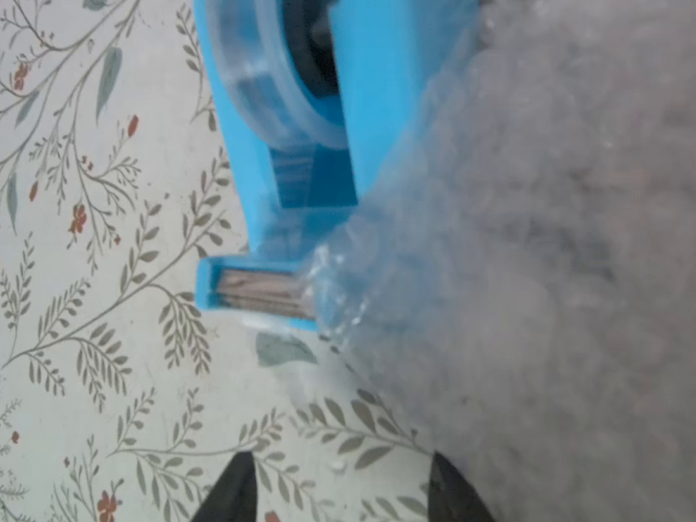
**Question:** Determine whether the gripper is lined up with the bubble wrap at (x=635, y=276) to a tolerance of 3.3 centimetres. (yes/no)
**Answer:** no

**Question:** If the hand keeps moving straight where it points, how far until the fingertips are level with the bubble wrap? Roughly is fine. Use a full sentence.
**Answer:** The axial distance from the jaws to the bubble wrap is 1 centimetre.

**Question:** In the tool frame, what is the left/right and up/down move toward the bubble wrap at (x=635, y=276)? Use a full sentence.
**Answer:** The sideways and vertical offset from the gripper's axis to the bubble wrap at (x=635, y=276) is 5.8 centimetres to the right and 4.4 centimetres up.

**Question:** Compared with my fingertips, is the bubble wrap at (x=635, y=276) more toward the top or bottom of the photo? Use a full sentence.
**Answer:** The bubble wrap at (x=635, y=276) is nearer the top of the photo than the fingertips.

